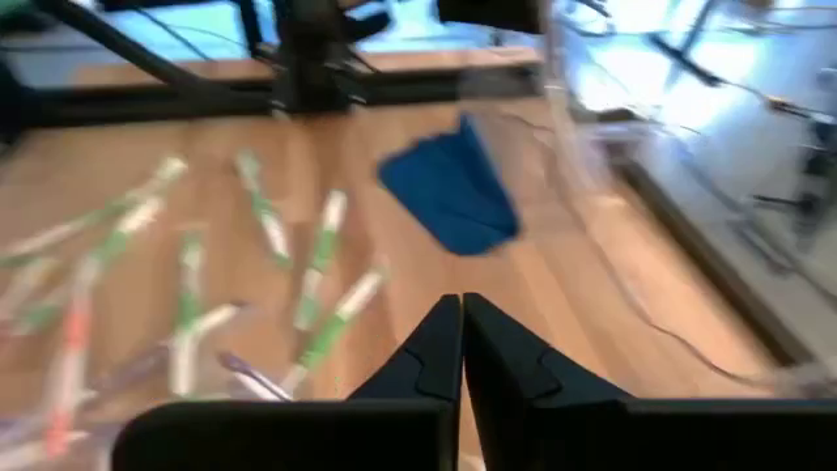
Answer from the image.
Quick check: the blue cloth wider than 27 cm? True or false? false
